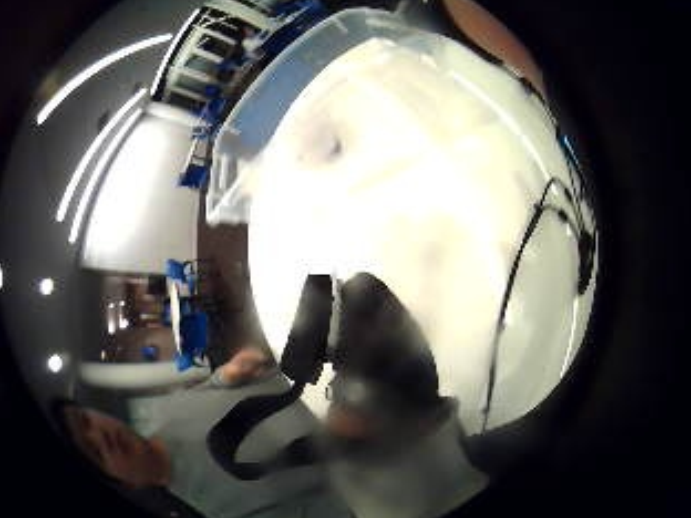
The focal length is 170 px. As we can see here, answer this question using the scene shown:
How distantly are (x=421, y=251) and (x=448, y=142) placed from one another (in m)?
0.176

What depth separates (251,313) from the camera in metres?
1.901

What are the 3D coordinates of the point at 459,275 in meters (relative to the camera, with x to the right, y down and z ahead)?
(0.154, 0.024, 0.214)

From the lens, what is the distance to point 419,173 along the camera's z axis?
242mm

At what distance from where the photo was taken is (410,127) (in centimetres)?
24.4

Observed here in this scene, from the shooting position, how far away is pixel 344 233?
0.303 metres

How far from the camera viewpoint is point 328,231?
12.58 inches

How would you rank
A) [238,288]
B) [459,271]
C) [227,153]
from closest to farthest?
[459,271]
[227,153]
[238,288]

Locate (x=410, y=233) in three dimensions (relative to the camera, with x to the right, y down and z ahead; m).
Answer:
(0.097, -0.036, 0.250)

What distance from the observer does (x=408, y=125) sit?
0.245m

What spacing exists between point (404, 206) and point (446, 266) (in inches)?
4.15

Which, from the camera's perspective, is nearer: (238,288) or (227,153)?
(227,153)

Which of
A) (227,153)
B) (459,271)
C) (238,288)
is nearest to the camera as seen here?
(459,271)

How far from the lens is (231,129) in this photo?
29.4 centimetres

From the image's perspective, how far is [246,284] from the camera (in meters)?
1.972

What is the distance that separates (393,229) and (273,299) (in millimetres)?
310

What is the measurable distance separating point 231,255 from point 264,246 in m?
2.359

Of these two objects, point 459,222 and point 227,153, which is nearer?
point 459,222

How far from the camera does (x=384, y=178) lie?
0.270 metres

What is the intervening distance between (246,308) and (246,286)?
301mm

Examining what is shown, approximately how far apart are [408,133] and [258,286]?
0.484 metres

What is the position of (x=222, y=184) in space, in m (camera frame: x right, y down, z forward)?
(-0.246, -0.154, 0.272)
